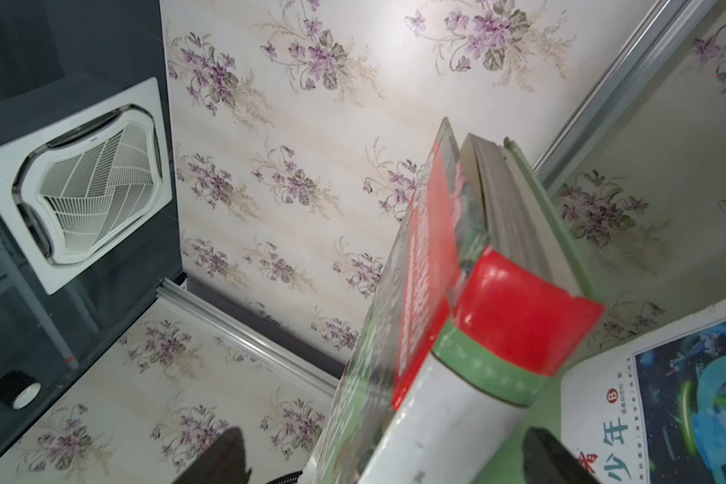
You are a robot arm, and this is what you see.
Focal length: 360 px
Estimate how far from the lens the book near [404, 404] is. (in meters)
0.117 metres

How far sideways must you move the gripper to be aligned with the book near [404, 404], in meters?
right by 0.008 metres

